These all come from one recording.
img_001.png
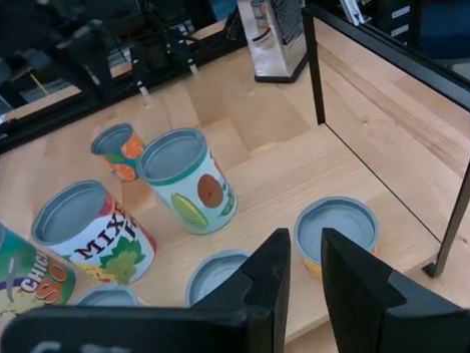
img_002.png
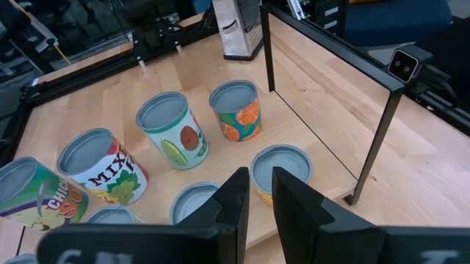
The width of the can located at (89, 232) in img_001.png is 2.4 in.
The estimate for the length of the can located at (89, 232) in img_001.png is 4.0 in.
